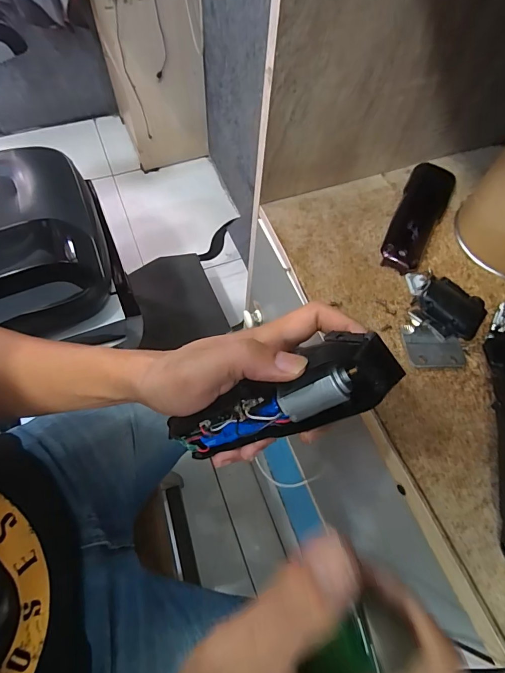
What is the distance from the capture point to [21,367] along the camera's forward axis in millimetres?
315

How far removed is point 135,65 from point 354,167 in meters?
1.288

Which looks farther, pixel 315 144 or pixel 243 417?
pixel 315 144

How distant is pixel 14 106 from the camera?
1607mm

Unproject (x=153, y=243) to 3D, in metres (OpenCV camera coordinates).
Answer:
(-0.400, -0.374, 1.537)

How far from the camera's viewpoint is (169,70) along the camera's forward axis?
1.346 m

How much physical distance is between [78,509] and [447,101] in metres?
0.579

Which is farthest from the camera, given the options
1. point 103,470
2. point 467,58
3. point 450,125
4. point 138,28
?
point 138,28

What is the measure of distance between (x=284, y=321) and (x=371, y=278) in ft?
0.443

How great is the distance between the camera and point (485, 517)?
10.17 inches

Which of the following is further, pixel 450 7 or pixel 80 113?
pixel 80 113

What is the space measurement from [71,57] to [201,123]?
0.599 metres

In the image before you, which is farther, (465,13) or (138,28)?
(138,28)

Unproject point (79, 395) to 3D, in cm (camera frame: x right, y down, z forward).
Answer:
(-13.9, 4.7, 30.4)

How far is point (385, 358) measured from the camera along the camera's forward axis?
20.9 cm

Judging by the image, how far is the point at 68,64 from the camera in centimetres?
154.0

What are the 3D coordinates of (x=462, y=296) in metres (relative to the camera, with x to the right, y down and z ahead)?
(0.168, -0.032, 0.316)

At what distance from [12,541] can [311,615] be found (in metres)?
0.337

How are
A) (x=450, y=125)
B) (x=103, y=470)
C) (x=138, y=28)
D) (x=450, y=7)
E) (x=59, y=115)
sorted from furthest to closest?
1. (x=59, y=115)
2. (x=138, y=28)
3. (x=103, y=470)
4. (x=450, y=125)
5. (x=450, y=7)

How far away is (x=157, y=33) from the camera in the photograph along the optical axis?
122.0 cm

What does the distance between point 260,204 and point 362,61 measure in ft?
0.449

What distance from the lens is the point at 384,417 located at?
0.288 metres

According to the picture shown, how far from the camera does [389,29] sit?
0.889 feet
